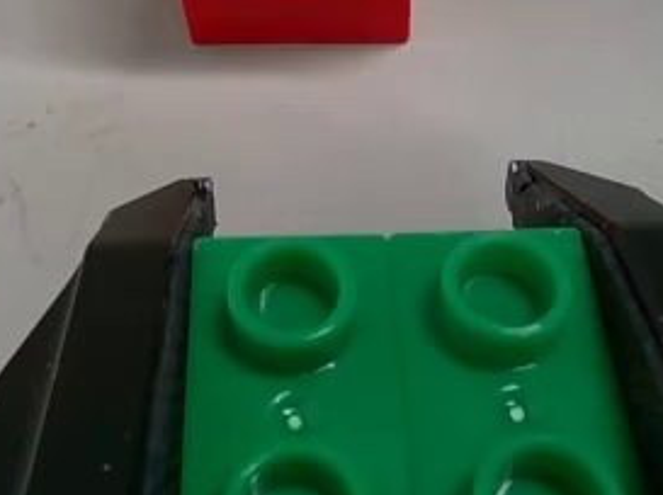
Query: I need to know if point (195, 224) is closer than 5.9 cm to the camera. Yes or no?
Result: no
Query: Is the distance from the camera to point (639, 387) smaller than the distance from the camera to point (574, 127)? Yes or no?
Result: yes
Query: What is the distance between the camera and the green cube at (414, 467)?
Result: 6.8 cm
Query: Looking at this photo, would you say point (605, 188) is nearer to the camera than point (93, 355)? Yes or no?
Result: no
